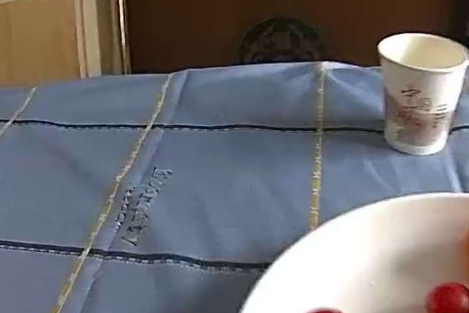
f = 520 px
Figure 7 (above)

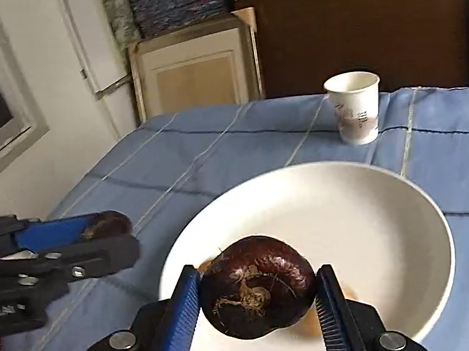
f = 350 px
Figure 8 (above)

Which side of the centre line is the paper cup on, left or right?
right
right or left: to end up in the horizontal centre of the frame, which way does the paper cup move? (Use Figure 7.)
left
